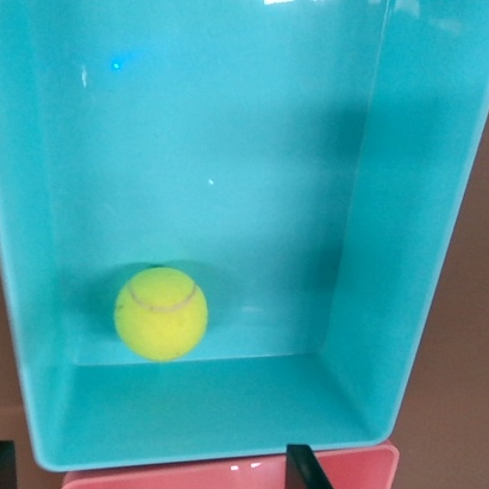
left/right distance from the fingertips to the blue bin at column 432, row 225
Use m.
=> 0.151 m right or so.
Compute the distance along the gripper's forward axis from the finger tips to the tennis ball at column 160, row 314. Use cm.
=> Close to 13.3 cm.
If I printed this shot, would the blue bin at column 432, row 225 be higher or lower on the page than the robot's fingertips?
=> The blue bin at column 432, row 225 is higher in the shot.
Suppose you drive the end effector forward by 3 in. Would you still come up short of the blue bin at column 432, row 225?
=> yes
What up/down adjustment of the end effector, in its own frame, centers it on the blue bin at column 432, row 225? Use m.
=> Move the gripper 0.083 m up.
